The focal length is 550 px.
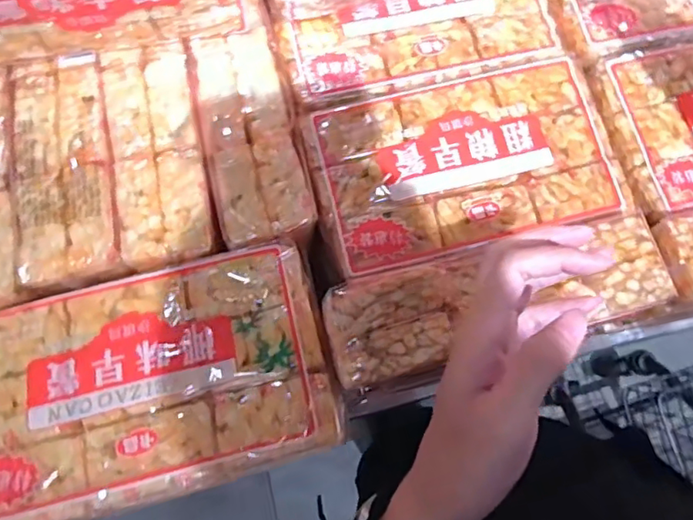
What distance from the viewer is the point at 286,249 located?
390 mm

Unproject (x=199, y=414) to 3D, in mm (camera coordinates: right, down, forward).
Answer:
(-92, 95, 357)

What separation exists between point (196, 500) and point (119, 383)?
136.1cm

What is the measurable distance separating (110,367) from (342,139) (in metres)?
0.223

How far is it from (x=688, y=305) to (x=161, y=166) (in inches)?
15.22

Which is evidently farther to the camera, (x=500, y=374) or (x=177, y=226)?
(x=177, y=226)

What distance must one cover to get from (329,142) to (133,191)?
145 mm

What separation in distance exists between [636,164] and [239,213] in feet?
1.002

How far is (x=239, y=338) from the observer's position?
373mm

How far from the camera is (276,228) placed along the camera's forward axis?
0.393m

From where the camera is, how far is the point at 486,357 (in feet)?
0.875

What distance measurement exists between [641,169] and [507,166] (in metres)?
0.106

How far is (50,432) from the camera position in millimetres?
352

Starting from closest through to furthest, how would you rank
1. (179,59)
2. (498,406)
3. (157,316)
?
1. (498,406)
2. (157,316)
3. (179,59)

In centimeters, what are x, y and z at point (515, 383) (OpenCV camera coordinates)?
(7.8, 5.6, 25.7)

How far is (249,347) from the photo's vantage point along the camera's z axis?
37.1 centimetres

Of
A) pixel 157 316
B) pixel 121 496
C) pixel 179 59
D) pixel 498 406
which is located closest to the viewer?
pixel 498 406

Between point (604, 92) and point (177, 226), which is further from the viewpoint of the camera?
point (604, 92)

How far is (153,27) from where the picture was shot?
1.314 ft

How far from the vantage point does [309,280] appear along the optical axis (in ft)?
1.294

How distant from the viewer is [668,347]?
1668 millimetres

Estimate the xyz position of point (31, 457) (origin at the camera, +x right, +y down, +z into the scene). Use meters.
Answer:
(-0.188, 0.117, 0.348)
